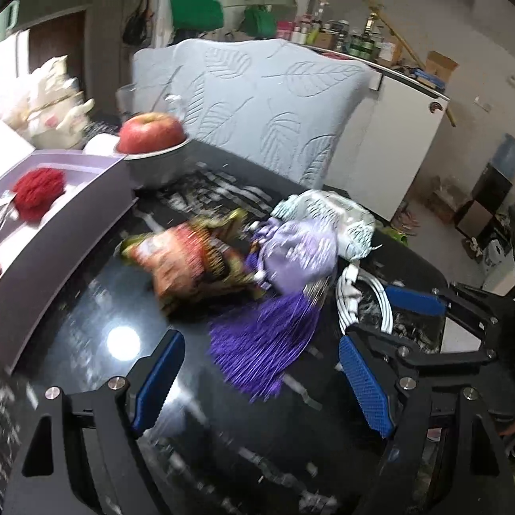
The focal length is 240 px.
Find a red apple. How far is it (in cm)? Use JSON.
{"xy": [147, 133], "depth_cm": 19.7}
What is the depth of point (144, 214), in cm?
22.8
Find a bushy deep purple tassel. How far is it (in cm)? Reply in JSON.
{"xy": [257, 340], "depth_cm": 14.7}
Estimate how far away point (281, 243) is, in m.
0.172
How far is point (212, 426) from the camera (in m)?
0.122
